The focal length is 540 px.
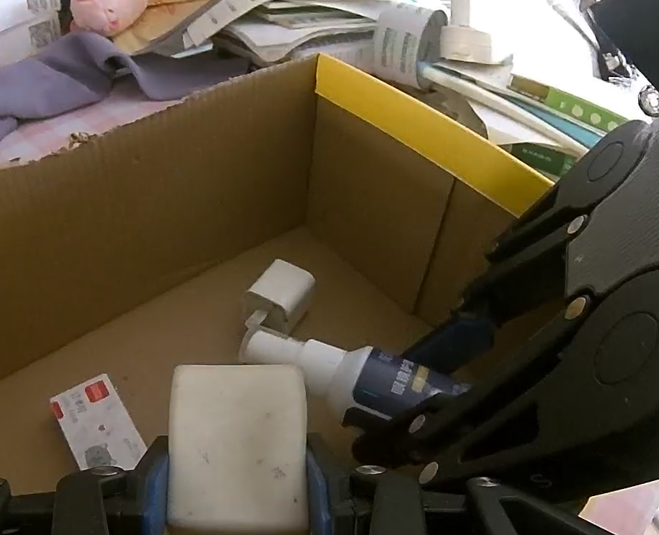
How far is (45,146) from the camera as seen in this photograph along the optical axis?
0.413m

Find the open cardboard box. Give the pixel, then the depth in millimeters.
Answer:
(97, 225), 232 millimeters

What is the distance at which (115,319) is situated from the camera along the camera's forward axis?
279 mm

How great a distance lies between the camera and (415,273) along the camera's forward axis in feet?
0.954

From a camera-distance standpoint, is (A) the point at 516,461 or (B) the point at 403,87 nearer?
(A) the point at 516,461

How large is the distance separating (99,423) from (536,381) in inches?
7.19

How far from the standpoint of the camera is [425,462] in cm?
16.1

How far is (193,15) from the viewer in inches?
18.85

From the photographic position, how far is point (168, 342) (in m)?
0.275

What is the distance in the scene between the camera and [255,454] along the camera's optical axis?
130 mm

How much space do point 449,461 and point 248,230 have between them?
0.210 m

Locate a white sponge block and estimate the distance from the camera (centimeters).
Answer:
[236, 453], 13.0 centimeters

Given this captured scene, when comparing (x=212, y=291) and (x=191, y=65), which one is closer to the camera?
(x=212, y=291)

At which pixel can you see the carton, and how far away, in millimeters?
[97,424], 216 millimeters

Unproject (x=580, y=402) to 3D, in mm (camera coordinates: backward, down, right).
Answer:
(-104, 27, 55)

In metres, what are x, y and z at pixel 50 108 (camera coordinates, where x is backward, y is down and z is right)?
(-0.445, -0.157, -0.256)

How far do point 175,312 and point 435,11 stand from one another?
36.1 cm

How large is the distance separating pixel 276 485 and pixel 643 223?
0.388 ft

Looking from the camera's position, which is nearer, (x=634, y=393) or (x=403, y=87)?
(x=634, y=393)

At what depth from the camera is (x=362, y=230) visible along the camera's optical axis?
12.15 inches
